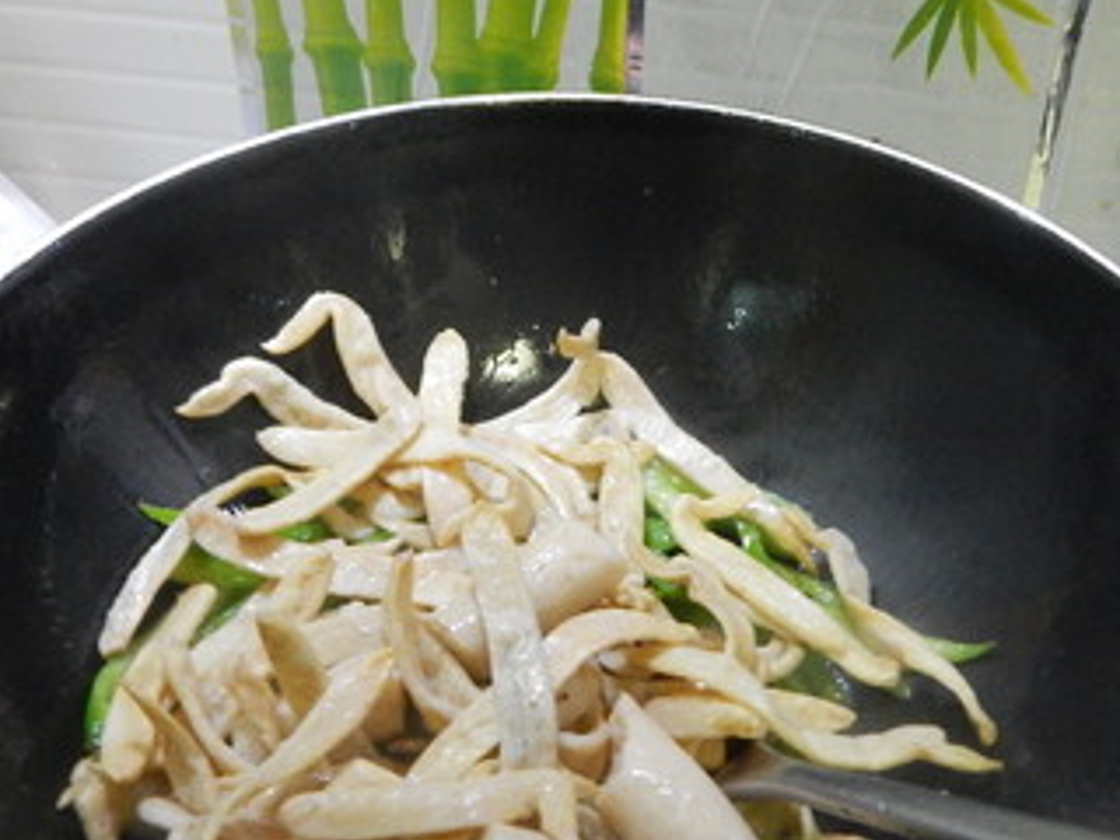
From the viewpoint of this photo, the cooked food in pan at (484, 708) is 17.8 in away.
